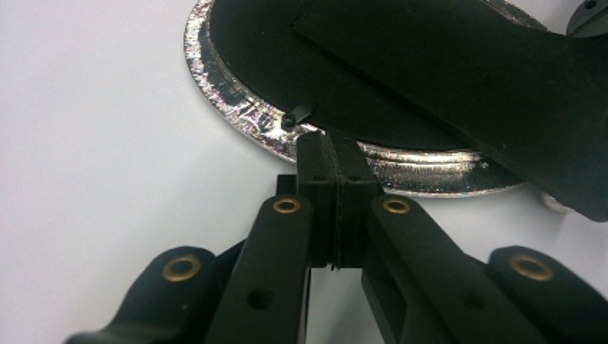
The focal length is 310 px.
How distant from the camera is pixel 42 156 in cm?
13.0

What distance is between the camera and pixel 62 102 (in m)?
0.14

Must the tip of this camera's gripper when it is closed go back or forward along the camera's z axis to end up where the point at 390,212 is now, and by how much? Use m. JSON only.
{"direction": "back", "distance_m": 0.038}

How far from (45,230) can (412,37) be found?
0.16 meters

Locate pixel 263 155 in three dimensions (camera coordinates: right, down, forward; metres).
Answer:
(-0.016, -0.006, 0.119)

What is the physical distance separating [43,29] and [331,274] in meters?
0.20

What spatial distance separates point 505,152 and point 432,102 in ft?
0.09

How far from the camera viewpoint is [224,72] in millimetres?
122

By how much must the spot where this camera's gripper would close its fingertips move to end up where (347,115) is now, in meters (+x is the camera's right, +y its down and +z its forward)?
(0.010, -0.015, 0.000)

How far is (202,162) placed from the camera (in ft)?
0.40

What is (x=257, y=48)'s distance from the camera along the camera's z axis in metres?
0.13

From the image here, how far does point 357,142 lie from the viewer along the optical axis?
4.02 inches

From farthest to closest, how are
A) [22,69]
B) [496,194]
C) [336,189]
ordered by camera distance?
[22,69] > [496,194] > [336,189]

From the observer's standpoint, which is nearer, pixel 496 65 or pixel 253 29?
pixel 496 65

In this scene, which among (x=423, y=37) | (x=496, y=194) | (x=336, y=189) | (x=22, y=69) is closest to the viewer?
(x=336, y=189)

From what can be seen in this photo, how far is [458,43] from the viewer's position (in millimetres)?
119

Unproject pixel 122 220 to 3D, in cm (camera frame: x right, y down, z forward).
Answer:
(-6.7, 1.8, 11.4)

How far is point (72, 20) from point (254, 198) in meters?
0.16

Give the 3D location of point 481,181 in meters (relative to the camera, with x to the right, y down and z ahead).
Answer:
(0.054, 0.003, 0.094)

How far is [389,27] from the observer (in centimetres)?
13.0

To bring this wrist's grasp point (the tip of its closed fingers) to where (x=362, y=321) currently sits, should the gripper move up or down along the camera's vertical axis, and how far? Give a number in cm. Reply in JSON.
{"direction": "down", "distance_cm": 4.9}

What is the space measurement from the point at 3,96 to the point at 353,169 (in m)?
0.17

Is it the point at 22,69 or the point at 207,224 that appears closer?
the point at 207,224

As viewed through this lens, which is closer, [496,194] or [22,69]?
[496,194]

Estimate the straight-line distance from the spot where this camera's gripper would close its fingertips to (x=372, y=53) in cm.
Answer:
4.9

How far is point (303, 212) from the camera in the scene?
0.07m
